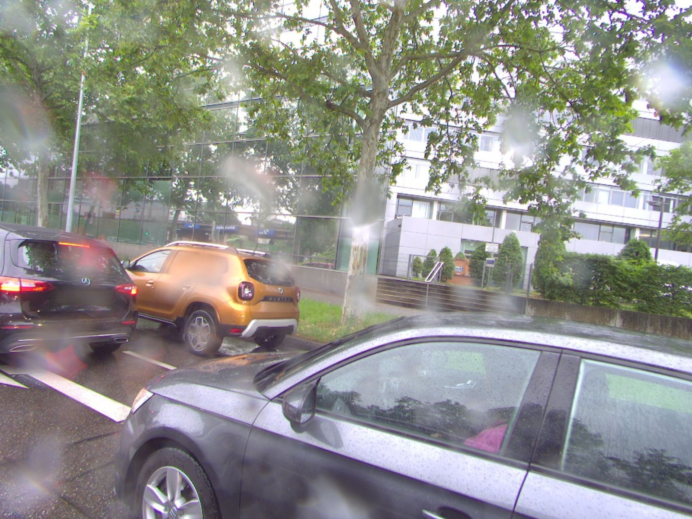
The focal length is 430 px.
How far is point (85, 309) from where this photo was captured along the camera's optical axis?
4.80m

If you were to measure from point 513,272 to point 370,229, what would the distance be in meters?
12.4

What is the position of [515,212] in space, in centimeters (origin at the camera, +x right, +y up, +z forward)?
(1811, 485, 4649)

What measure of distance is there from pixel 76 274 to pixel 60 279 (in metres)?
0.20

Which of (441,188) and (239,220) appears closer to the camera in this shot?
(441,188)

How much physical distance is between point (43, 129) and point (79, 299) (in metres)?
14.9

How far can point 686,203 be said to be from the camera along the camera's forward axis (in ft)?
84.4

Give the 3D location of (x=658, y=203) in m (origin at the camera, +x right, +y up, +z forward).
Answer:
(13.51, 2.33, 19.08)

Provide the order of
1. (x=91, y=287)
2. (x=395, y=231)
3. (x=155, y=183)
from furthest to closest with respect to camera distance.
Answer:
1. (x=395, y=231)
2. (x=155, y=183)
3. (x=91, y=287)

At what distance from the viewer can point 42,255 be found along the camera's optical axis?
4.50m

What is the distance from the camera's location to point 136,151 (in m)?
17.3

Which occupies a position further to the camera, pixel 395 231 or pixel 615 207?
pixel 615 207

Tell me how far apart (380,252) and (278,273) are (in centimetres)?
1296

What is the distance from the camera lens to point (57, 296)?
432 centimetres

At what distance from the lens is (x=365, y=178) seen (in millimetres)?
9830

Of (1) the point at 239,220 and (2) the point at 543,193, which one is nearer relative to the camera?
(2) the point at 543,193

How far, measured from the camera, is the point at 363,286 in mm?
10058

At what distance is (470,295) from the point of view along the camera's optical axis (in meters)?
18.5

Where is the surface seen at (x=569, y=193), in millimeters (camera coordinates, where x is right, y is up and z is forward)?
(4554, 1295, 8923)

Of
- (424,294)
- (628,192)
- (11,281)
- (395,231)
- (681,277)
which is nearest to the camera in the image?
(11,281)

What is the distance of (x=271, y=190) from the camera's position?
96.2 ft

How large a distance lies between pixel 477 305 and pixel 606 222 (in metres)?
37.0

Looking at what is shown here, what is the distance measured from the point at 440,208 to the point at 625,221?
64.9ft
